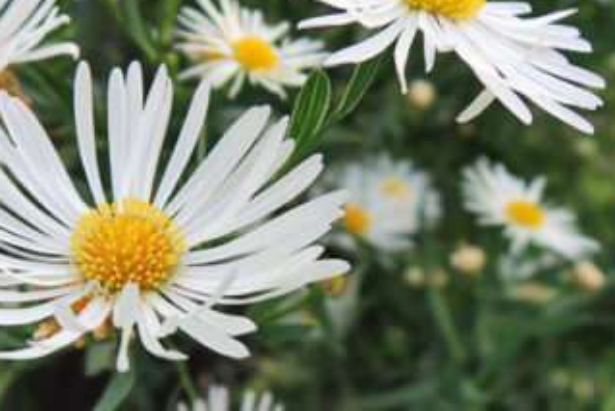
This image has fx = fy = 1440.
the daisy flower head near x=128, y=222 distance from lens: 129 mm
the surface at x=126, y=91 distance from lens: 129 mm
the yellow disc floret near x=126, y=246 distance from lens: 127 mm
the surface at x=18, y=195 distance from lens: 130 mm
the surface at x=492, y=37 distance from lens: 135 mm
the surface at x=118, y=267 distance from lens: 126 mm
